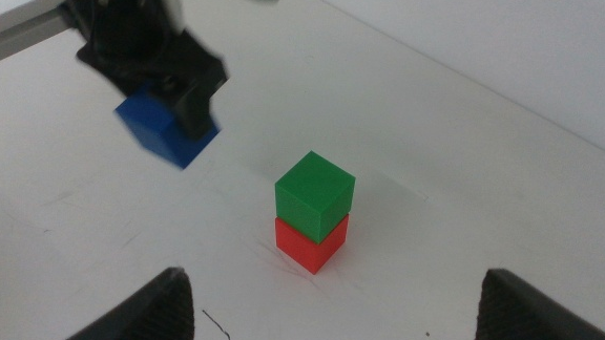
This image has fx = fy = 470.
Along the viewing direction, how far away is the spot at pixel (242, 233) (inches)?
About 19.5 inches
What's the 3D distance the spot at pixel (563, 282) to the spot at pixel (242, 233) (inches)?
About 12.9 inches
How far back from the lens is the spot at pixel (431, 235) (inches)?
About 19.7 inches
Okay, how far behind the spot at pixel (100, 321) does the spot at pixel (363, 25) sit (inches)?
About 24.9 inches
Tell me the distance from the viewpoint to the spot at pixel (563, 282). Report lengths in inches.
About 18.4 inches
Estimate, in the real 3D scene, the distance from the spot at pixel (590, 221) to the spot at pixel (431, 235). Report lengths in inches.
About 7.1 inches
